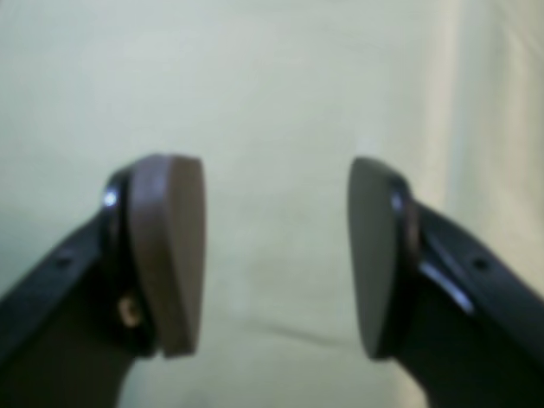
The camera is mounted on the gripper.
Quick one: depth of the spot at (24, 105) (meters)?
0.233 meters
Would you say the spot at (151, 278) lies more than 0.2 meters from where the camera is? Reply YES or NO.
NO
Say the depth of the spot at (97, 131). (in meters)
0.228 meters
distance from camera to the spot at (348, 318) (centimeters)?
19.3 centimeters
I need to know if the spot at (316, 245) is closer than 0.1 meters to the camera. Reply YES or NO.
NO
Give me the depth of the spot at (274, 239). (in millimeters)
207 millimeters
